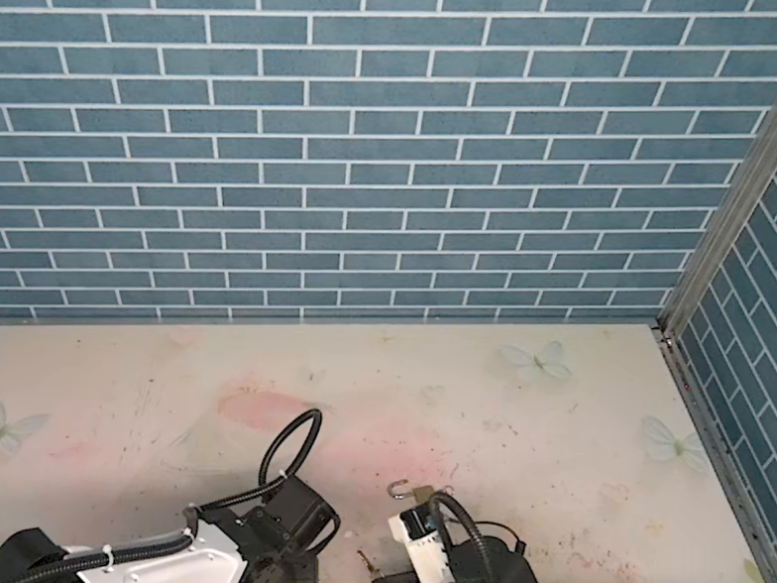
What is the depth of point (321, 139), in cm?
101.3
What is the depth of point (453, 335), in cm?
123.2
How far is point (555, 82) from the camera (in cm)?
94.9
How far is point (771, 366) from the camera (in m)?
1.026
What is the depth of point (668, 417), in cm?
112.9
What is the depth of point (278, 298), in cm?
123.7
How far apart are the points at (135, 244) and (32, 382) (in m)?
0.272
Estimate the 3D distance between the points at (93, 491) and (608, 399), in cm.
79.5
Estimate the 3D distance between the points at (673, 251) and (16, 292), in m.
1.080
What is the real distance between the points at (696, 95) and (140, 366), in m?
0.889
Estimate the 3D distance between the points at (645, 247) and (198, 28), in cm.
75.9
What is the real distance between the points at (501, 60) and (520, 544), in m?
0.605
